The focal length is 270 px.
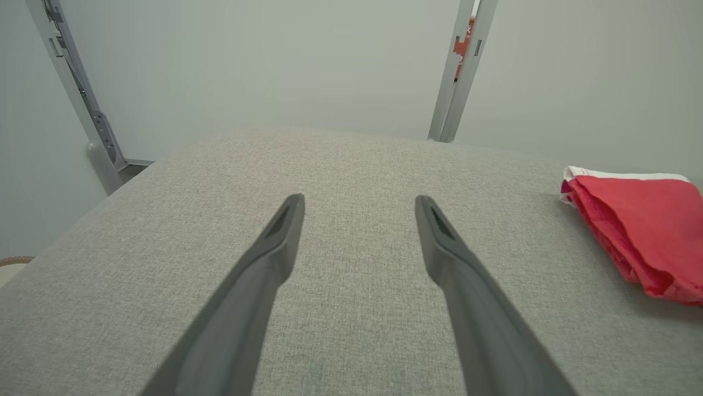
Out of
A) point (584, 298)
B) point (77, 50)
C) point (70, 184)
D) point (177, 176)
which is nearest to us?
point (584, 298)

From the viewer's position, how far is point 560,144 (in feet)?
2.433

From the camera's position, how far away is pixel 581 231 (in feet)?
0.873

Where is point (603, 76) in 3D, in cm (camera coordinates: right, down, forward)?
(61.5, -27.4, 63.4)

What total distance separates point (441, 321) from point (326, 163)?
0.224 m

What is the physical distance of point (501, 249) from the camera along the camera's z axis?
240 millimetres

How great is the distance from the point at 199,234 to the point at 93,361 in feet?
0.361

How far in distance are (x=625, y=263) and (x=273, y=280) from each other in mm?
289

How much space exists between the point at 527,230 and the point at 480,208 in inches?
1.89

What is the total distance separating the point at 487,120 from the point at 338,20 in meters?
0.460

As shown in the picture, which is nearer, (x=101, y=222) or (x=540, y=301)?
(x=540, y=301)

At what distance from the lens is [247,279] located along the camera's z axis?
69 mm

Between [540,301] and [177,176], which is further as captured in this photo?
[177,176]

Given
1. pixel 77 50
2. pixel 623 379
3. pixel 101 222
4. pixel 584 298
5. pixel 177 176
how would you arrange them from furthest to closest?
pixel 77 50 > pixel 177 176 > pixel 101 222 > pixel 584 298 > pixel 623 379

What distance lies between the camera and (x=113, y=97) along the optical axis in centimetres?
74.6

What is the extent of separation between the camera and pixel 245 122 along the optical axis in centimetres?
76.6

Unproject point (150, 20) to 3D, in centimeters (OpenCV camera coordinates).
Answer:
(-50.2, -41.2, 63.0)

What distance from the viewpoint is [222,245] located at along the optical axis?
0.228 m

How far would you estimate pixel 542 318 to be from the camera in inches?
7.51

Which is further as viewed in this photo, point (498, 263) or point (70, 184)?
point (70, 184)

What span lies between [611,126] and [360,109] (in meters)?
0.682

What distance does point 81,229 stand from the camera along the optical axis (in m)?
0.247

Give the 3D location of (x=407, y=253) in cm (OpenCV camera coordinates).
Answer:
(4.6, 5.7, 22.9)
